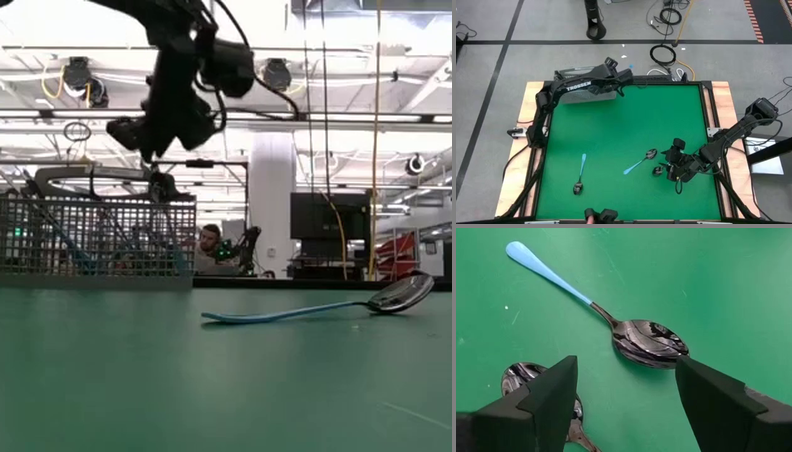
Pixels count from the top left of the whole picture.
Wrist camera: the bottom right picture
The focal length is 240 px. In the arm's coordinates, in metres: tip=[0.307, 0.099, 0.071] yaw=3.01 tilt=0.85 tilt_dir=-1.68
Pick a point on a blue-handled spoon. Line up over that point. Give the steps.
Blue-handled spoon: at (644, 342)
Spot straight below the gripper: (621, 395)
Error right in the image ≈ 0.017 m
Error up in the image ≈ 0.037 m
Image right, in the arm's axes = (cos(yaw), sin(yaw)) = (cos(3.01), sin(3.01)) = (-0.991, 0.131)
Image up, in the arm's axes = (-sin(yaw), cos(yaw)) = (-0.131, -0.991)
Move = error right * image right + error up * image up = 0.017 * (-0.991, 0.131) + 0.037 * (-0.131, -0.991) = (-0.022, -0.034) m
Target = tip + move = (0.307, 0.099) + (-0.022, -0.034) = (0.285, 0.065) m
Length of the move = sqrt((-0.022)^2 + (-0.034)^2) = 0.040 m
Lined up before moving (within 0.02 m)? 0.040 >= 0.02, so no
